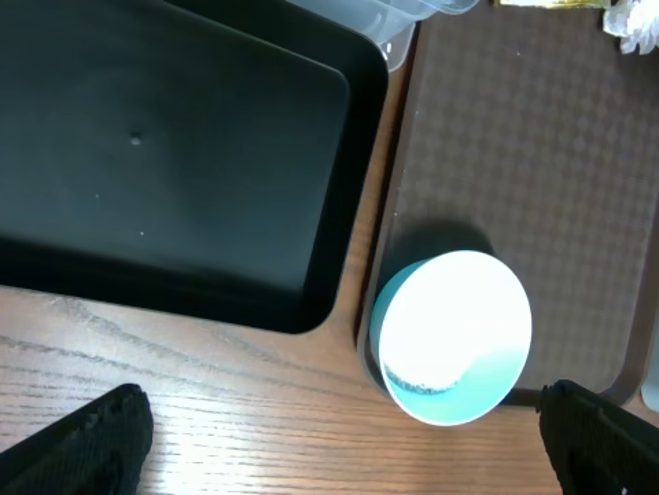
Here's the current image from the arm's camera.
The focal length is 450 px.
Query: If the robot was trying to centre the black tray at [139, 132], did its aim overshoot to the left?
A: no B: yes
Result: A: no
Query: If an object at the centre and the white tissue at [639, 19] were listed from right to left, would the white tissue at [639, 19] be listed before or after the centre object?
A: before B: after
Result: A: before
